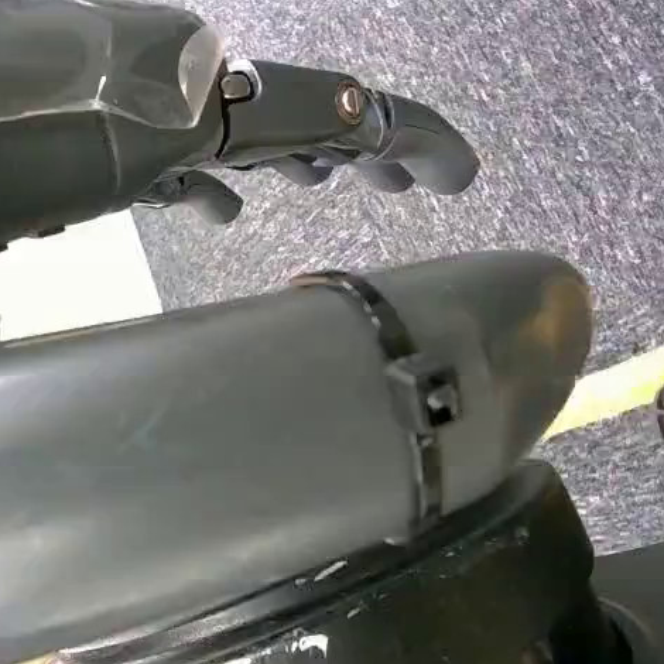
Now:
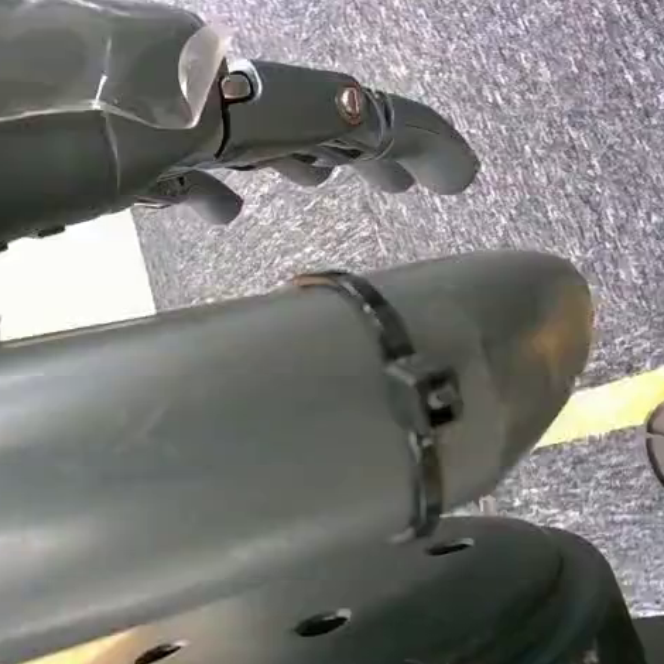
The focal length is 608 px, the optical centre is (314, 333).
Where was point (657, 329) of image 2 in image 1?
[659, 307]
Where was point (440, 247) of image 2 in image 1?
[440, 246]
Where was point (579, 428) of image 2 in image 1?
[593, 412]
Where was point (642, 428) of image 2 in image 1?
[653, 406]
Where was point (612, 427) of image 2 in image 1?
[624, 408]
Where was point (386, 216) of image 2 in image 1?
[385, 221]
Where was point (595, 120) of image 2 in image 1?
[579, 107]
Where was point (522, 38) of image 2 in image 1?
[501, 36]
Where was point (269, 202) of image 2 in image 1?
[271, 217]
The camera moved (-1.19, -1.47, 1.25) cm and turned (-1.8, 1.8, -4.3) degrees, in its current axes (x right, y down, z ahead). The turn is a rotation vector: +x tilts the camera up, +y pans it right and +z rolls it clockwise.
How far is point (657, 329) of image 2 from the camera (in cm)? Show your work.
Same point in image 1: (659, 307)
Lens distortion: small
Corrected for the turn = (659, 307) rotated by (1.8, -1.8, 4.3) degrees = (636, 313)
Shift in x = 636 - 657 = -21 px
Pixels from centre = 636 - 314 = 322 px
Depth = (focal length * move right - pixels from centre * move ahead) / shift = (608 * (-1.19) - 322 * 1.25) / (-21) = (-723.52 - 402.5) / (-21) = -1126.02 / (-21) = 53.6 cm
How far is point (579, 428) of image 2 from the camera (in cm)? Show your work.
Same point in image 1: (593, 412)
Lens distortion: small
Corrected for the turn = (593, 412) rotated by (1.8, -1.8, 4.3) degrees = (563, 411)
Shift in y = 411 - 428 = -17 px
Pixels from centre = 411 - 333 = 78 px
Depth = (focal length * move down - pixels from centre * move ahead) / shift = (608 * (-1.47) - 78 * 1.25) / (-17) = (-893.76 - 97.5) / (-17) = -991.26 / (-17) = 58.3 cm
